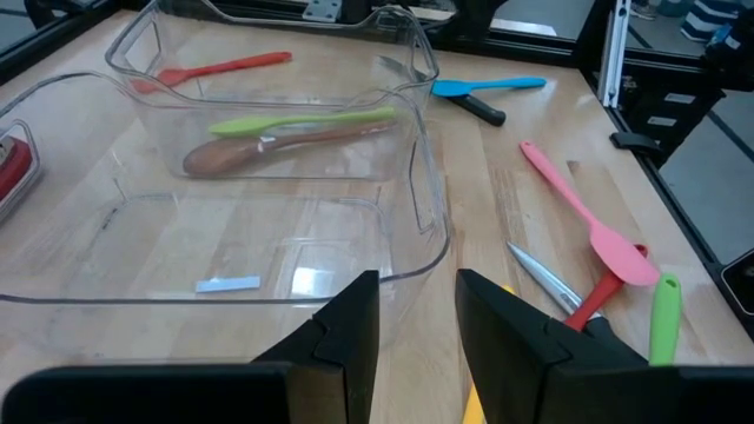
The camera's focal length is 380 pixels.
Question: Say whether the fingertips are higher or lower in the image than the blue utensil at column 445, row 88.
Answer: The fingertips are lower in the image.

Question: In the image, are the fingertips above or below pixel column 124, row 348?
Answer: The fingertips appear above pixel column 124, row 348 in the image.

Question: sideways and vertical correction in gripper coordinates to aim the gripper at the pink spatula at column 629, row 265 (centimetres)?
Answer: Shift 18.9 cm right and 8.5 cm down.

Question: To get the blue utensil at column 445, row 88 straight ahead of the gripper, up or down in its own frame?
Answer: It's up.

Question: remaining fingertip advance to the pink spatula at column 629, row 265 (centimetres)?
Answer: 17.5 cm in the pointing direction.

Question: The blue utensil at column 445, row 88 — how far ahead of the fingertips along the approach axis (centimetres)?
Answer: The blue utensil at column 445, row 88 is 40.5 cm ahead.

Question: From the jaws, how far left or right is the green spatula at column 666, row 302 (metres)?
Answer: About 0.188 m right.

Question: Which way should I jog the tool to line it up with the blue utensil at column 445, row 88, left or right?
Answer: Right, that's it.

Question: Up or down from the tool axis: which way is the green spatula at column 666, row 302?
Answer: It's down in the gripper's frame.

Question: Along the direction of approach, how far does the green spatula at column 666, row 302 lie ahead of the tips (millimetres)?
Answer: 131 mm more.

